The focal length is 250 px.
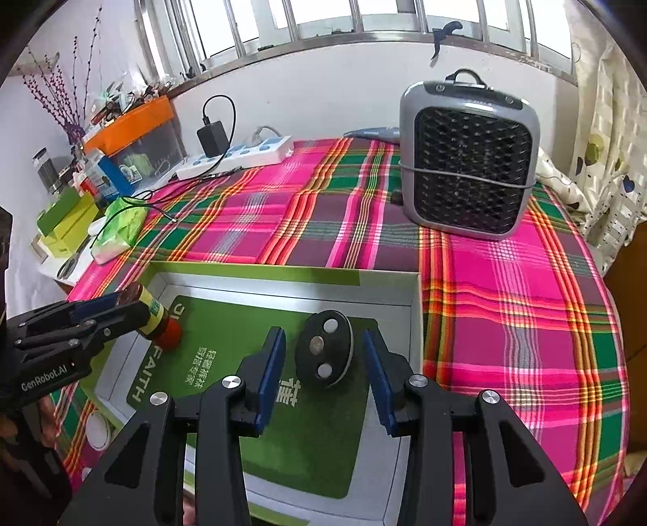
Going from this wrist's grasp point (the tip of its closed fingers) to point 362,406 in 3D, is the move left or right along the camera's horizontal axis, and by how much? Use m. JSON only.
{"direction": "right", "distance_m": 0.022}

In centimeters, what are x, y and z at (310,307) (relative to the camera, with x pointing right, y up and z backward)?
(-0.8, -2.5, -17.8)

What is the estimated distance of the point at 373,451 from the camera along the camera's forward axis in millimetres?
108

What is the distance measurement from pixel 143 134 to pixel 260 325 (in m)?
0.60

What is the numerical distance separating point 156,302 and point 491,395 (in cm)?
20.7

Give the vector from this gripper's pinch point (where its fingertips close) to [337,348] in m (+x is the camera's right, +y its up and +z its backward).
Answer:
(0.008, -0.005, -0.001)

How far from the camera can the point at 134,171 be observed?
1.576 ft

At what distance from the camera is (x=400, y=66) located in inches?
14.33

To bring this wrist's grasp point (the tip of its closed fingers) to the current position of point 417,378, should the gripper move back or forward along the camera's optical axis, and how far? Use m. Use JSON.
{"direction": "back", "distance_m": 0.051}

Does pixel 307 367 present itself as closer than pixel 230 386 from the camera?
No

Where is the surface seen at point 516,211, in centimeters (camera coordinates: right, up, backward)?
(15.8, 4.9, -15.2)

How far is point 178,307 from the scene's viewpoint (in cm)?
20.2

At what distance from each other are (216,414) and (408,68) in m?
0.59

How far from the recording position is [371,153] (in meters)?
0.35

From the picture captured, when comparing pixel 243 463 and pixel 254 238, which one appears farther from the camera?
pixel 254 238

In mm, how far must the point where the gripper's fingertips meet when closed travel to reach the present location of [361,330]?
40

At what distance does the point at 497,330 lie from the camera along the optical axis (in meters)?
0.14

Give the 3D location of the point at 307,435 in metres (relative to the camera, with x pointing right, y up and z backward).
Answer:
(-0.008, -0.093, -0.120)

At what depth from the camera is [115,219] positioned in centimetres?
29.8

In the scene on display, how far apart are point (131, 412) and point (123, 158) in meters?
0.64

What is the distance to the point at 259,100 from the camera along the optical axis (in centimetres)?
48.2

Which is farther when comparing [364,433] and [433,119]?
[433,119]

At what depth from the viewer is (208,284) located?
204 mm

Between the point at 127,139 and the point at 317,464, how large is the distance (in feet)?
2.29

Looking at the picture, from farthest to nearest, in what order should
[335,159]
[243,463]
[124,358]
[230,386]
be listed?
1. [335,159]
2. [124,358]
3. [243,463]
4. [230,386]

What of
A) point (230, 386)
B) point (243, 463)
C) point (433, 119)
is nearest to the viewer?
point (230, 386)

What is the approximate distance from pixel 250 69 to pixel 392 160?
0.42m
